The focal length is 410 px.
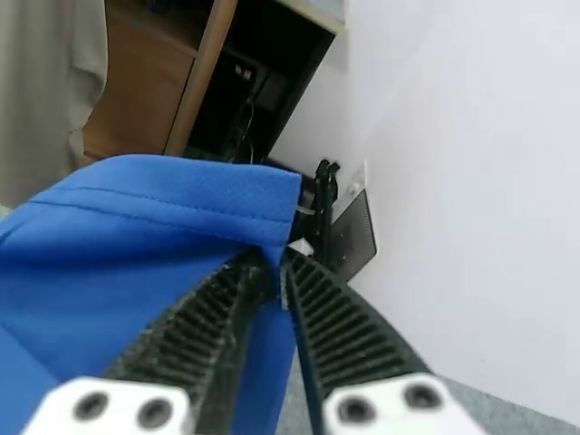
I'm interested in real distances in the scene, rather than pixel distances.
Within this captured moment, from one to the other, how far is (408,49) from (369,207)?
503 mm

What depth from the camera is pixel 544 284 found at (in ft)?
1.944

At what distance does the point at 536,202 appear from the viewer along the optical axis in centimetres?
65.8

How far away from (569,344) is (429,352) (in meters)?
0.279

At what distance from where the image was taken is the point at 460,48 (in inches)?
40.94

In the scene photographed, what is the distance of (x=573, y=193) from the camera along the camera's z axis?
1.971ft

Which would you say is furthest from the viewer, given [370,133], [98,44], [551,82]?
[370,133]

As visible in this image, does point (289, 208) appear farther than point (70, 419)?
Yes

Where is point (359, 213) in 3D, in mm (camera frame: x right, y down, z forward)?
(231, 6, 1272)

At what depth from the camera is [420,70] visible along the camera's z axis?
1213 millimetres

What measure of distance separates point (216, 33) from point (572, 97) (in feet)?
2.310

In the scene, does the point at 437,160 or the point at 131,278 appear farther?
the point at 437,160

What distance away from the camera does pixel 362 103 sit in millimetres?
1419

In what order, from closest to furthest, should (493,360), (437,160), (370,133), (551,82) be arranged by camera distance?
(493,360)
(551,82)
(437,160)
(370,133)

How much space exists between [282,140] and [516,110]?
104.1 cm

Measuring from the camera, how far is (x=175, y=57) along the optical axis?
3.014 feet

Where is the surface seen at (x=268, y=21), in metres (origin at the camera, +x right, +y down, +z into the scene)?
(-0.056, -0.658, 1.428)

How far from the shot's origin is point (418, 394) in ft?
0.259

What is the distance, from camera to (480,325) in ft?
2.227

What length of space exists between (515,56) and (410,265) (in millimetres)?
481

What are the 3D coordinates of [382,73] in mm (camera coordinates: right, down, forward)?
(319, -447, 1341)

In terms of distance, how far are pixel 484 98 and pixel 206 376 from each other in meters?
0.951

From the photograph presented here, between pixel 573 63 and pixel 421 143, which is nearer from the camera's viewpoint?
pixel 573 63
